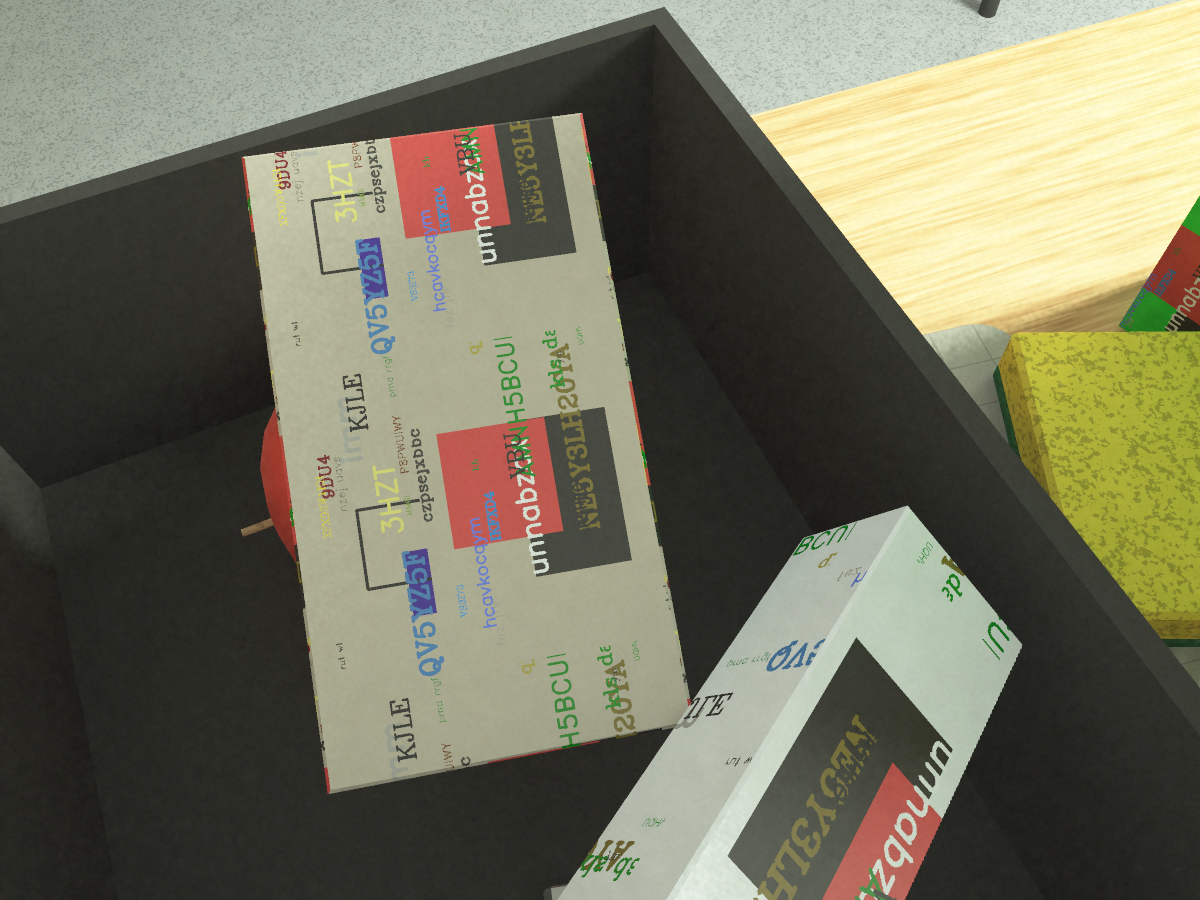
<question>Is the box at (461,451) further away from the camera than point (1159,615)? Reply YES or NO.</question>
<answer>NO.</answer>
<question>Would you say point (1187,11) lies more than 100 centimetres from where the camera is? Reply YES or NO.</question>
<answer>NO.</answer>
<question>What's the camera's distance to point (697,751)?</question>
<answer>Approximately 20.7 centimetres.</answer>
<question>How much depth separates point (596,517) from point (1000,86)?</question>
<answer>Approximately 27.1 centimetres.</answer>
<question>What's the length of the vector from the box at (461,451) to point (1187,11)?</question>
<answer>Approximately 49.3 centimetres.</answer>
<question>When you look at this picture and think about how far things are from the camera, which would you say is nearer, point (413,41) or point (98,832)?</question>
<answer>Point (98,832).</answer>
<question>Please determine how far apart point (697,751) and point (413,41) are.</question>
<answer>Approximately 168.3 centimetres.</answer>
